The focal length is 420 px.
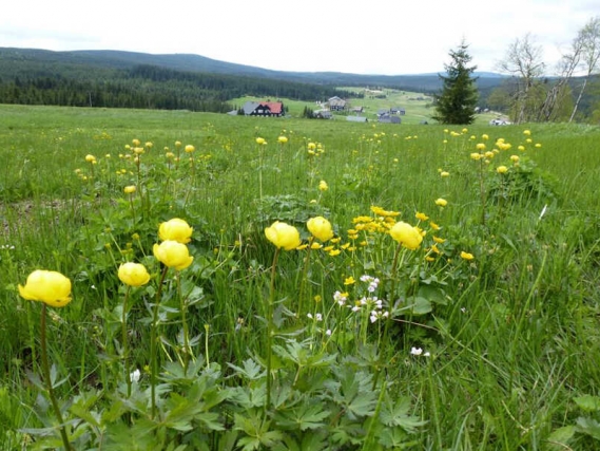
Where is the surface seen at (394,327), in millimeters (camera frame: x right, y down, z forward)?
(382, 411, 1669)

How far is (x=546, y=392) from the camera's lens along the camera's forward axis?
1.23 m

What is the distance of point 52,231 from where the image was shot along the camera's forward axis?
7.97ft

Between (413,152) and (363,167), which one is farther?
(413,152)

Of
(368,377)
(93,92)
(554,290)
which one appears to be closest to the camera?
(368,377)

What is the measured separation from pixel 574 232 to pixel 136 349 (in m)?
2.29

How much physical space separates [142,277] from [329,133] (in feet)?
45.5

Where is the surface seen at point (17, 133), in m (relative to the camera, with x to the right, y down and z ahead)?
(-7.72, -2.51, 11.66)

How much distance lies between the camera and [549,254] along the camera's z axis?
2.01m

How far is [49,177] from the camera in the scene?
13.9 ft

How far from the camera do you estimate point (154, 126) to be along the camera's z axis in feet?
59.4

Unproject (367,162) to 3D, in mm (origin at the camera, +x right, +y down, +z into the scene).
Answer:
(770, -721, 4737)

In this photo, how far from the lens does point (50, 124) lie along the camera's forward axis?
1685cm

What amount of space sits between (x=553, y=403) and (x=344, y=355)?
2.06 ft

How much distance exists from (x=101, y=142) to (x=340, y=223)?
8518mm

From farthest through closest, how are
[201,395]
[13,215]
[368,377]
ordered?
[13,215], [368,377], [201,395]

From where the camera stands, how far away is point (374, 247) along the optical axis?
73.0 inches

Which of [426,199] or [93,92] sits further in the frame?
[93,92]

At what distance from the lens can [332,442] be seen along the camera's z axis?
1.00 metres

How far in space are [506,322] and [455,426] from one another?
0.63 m

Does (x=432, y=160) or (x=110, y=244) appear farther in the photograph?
(x=432, y=160)

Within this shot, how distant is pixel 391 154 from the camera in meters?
6.21

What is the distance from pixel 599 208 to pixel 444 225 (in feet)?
3.17
